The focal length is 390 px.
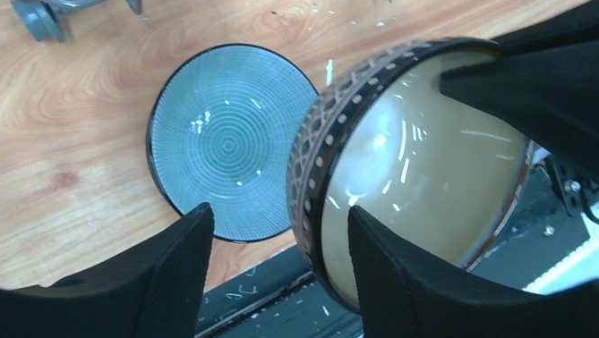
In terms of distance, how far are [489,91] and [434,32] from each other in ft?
0.770

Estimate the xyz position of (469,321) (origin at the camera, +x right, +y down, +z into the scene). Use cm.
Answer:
(2.3, 2.1, 5.4)

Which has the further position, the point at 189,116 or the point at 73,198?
the point at 73,198

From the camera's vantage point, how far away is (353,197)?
18.6 centimetres

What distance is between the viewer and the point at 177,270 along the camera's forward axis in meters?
0.098

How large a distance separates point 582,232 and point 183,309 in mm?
457

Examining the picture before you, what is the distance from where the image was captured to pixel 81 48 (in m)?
0.252

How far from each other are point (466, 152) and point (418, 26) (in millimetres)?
207

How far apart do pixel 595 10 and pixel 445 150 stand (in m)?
0.079

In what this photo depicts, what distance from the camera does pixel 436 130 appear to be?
18.2 centimetres

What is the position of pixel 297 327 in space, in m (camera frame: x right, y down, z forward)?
(-0.002, 0.127, 0.310)

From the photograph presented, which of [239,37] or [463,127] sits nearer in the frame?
[463,127]

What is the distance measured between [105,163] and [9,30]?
0.103 meters

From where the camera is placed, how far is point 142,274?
7.9cm

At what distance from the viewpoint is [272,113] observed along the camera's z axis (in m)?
0.242

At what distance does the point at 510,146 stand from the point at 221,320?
22.9 centimetres

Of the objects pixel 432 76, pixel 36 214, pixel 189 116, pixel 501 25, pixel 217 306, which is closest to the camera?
pixel 432 76

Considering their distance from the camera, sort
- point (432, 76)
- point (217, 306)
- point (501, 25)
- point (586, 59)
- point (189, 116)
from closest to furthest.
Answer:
1. point (586, 59)
2. point (432, 76)
3. point (189, 116)
4. point (217, 306)
5. point (501, 25)

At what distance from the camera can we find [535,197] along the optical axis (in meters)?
0.400

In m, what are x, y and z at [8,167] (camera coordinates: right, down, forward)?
(-0.188, -0.001, 0.238)

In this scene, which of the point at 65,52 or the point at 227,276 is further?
the point at 227,276

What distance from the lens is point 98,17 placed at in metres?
0.256

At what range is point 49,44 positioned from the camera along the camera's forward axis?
246 millimetres
